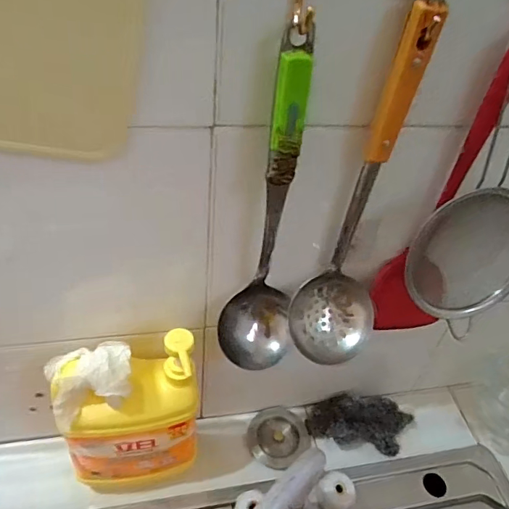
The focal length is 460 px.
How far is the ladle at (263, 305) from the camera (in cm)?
40.5
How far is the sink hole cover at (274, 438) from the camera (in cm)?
64.4
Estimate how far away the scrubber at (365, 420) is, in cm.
65.8
